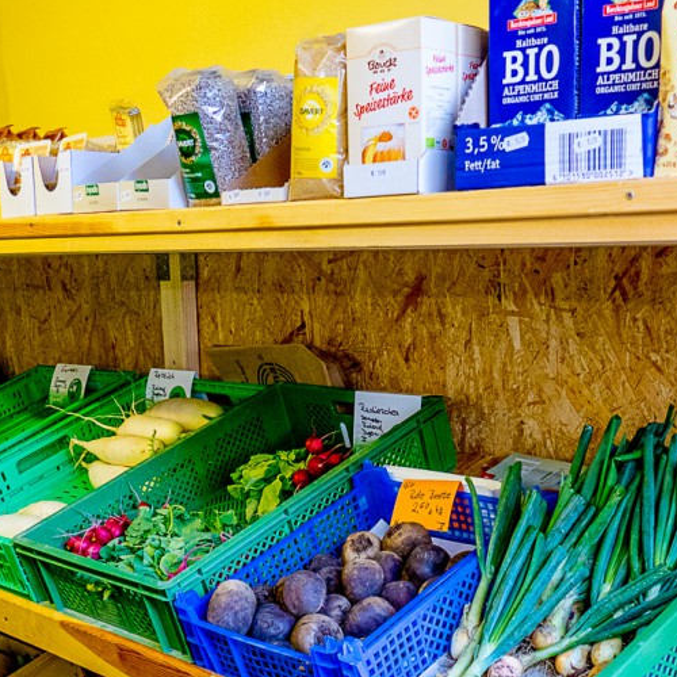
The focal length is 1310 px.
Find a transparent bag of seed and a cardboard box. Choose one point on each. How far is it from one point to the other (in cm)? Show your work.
Transparent bag of seed: at (320, 118), depth ≈ 137.9 cm
Cardboard box: at (402, 106), depth ≈ 129.4 cm
Gap across the image ≈ 7.8 cm
Depth gap = 137.9 - 129.4 = 8.5 cm
Straight-line distance = sqrt(gap across the image^2 + depth gap^2) = sqrt(7.8^2 + 8.5^2) = 11.5 cm
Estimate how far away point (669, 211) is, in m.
1.122
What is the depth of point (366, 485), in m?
1.730
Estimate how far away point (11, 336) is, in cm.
279.0
